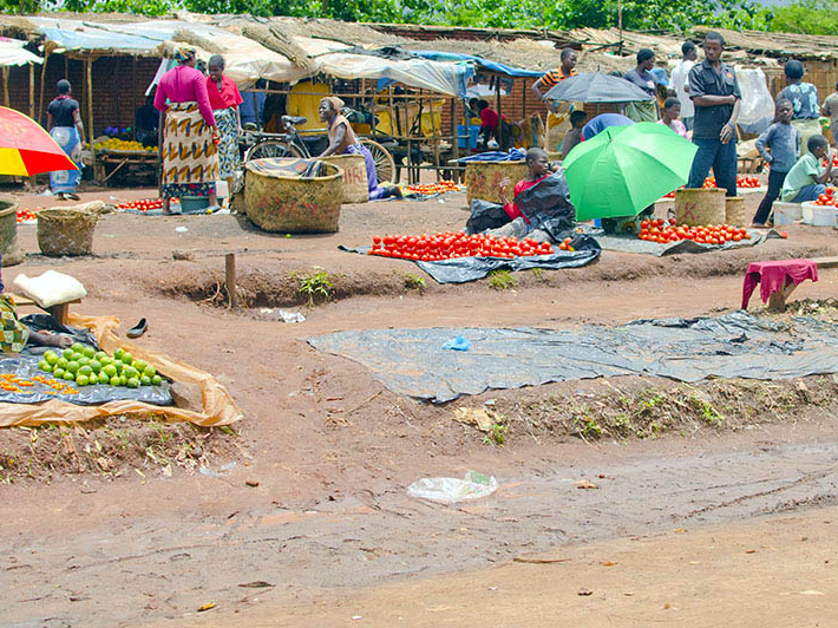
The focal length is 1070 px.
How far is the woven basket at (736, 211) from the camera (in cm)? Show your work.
Opposite edges: (737, 195), (737, 226)
Actual size ≈ 34.7 cm
Apparent size = 226 − 195 = 31 px
Depth = focal length × actual size ÷ apparent size = 1070 × 34.7 ÷ 31 = 1197.7 cm
